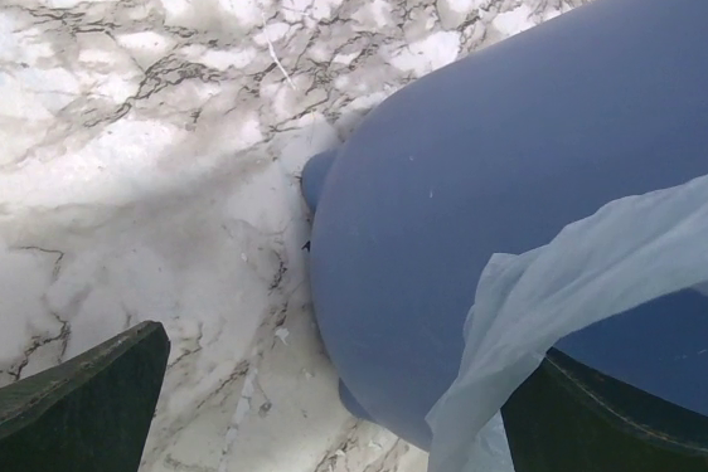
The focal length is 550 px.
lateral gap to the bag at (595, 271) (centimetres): right 5.7
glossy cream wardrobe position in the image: Not in frame.
